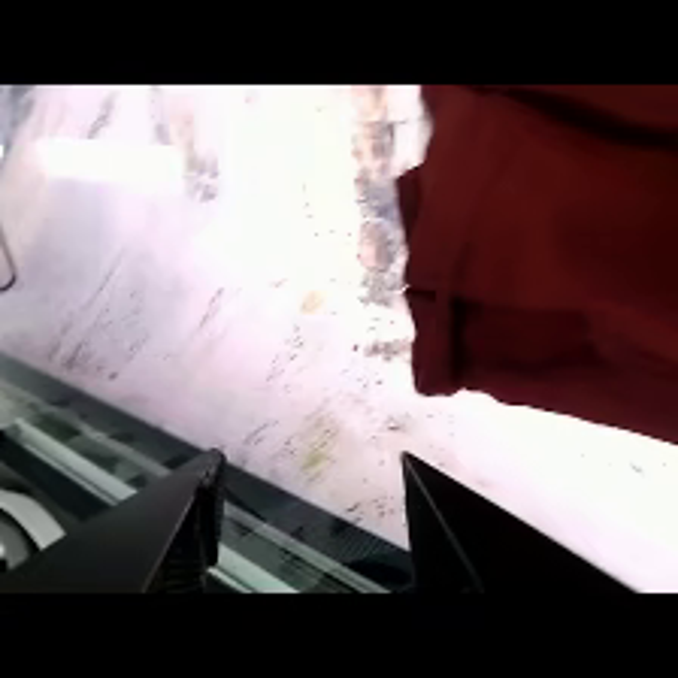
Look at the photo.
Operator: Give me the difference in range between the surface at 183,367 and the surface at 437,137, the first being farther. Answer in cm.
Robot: 21.6 centimetres
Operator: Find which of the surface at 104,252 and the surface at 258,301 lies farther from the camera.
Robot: the surface at 104,252
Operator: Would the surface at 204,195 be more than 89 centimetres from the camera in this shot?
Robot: nope
